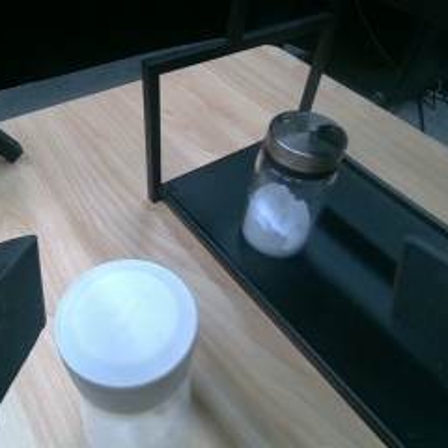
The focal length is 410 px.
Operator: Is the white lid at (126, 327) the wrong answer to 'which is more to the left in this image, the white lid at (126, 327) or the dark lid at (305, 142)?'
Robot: No
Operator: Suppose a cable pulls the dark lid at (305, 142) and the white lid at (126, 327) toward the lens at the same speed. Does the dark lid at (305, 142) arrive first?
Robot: No
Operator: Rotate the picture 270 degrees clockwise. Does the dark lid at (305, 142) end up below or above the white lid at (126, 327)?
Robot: Above
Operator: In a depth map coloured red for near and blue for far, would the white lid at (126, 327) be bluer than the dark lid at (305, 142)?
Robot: No
